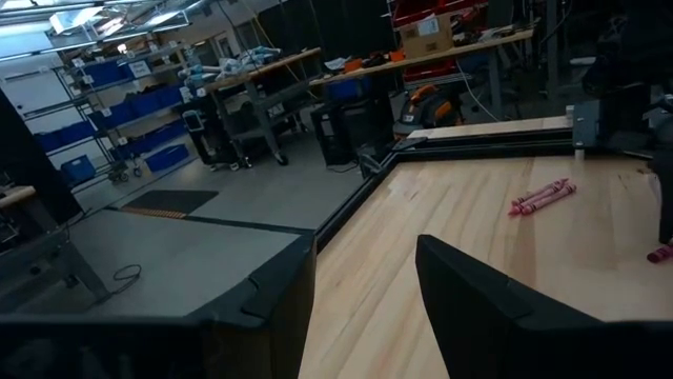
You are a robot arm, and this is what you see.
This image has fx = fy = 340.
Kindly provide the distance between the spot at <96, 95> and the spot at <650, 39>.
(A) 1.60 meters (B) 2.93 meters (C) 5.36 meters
C
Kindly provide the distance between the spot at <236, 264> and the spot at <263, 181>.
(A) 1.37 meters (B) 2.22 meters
A
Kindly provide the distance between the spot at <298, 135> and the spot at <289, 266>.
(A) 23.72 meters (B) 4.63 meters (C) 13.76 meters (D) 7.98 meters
B
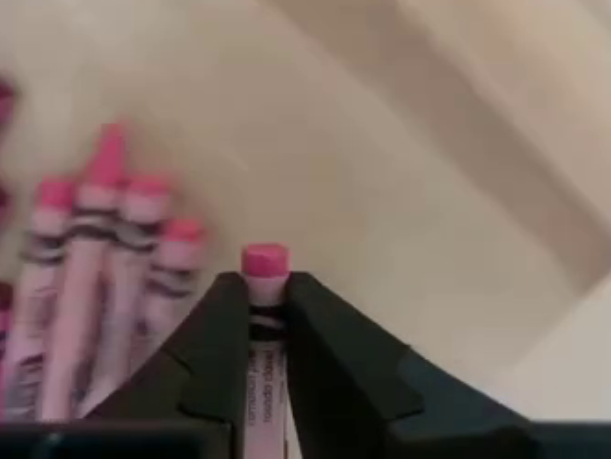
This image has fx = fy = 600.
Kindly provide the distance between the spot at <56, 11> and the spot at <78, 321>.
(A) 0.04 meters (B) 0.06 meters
B
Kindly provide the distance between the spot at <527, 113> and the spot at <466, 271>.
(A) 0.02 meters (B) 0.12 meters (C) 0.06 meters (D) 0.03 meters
D
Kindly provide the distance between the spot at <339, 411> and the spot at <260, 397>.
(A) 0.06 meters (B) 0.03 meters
B
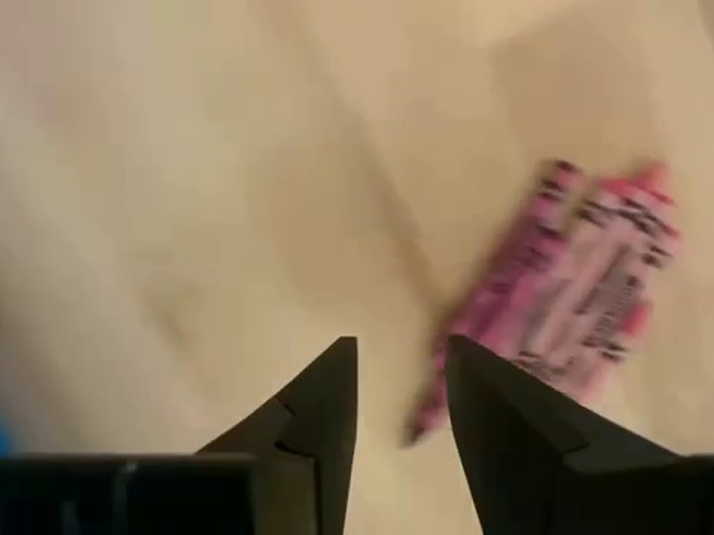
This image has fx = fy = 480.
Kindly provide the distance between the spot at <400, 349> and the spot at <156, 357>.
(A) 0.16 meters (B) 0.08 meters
B
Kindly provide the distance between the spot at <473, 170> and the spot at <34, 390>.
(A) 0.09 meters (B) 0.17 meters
B
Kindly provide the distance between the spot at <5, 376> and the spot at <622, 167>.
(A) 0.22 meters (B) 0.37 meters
A
